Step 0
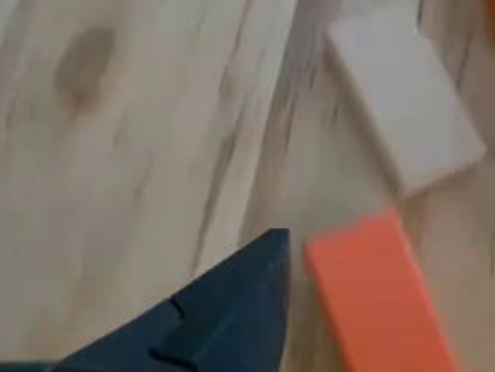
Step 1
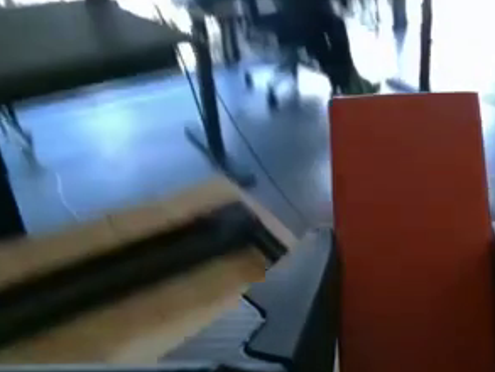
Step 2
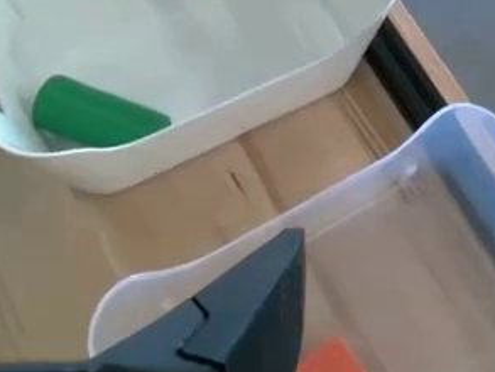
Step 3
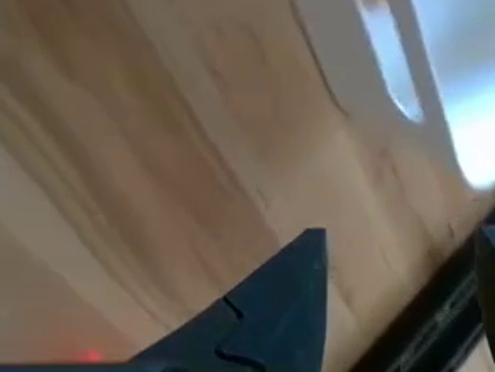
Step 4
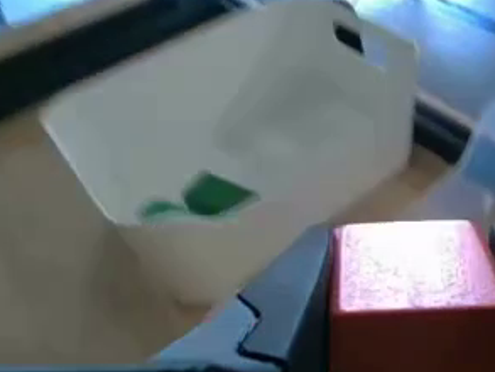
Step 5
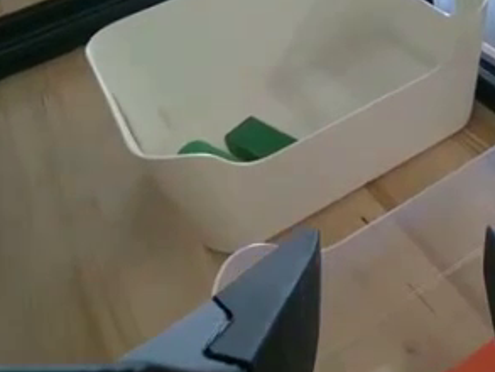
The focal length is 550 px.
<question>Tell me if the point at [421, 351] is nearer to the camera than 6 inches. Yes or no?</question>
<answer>No</answer>
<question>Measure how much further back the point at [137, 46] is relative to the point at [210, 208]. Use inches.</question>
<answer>2.8</answer>
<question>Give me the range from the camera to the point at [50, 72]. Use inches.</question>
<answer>19.0</answer>
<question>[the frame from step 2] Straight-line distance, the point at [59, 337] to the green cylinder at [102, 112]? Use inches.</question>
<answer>4.4</answer>
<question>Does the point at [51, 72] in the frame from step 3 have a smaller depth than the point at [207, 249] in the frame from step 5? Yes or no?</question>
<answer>Yes</answer>
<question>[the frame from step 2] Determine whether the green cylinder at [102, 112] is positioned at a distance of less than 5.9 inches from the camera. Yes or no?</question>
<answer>No</answer>
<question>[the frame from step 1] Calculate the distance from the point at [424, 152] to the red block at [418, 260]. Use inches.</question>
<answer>0.7</answer>
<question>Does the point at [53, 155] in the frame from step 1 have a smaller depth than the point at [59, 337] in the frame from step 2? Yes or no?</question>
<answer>No</answer>
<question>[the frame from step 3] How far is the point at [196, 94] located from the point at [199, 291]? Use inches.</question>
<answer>3.7</answer>
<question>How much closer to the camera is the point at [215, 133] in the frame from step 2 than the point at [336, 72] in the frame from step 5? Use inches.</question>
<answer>3.3</answer>
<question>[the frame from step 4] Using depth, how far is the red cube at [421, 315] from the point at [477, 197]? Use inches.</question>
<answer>10.1</answer>
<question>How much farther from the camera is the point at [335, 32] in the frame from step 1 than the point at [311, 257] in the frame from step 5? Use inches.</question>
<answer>110.5</answer>
